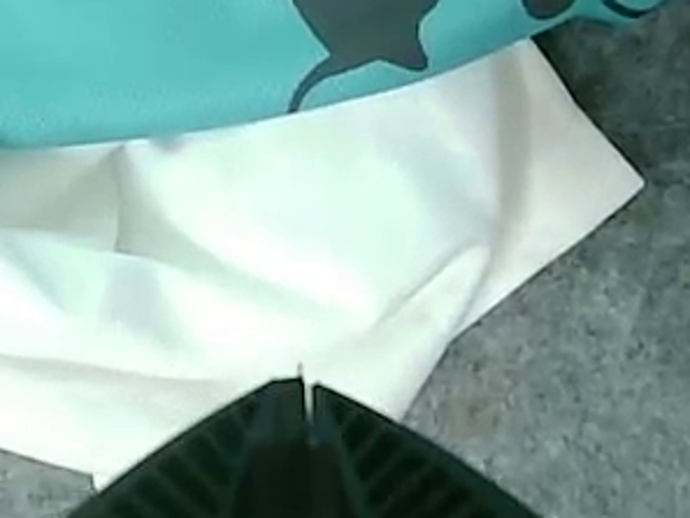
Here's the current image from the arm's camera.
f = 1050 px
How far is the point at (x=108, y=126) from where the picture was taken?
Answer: ~16.8cm
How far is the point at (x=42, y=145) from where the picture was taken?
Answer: ~17.0cm
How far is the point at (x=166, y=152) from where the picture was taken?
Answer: ~17.5cm
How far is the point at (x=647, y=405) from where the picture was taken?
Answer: ~20.2cm
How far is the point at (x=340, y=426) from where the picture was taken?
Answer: ~11.9cm
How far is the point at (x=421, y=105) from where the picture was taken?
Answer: ~17.3cm
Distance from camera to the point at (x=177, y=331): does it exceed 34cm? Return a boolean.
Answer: False
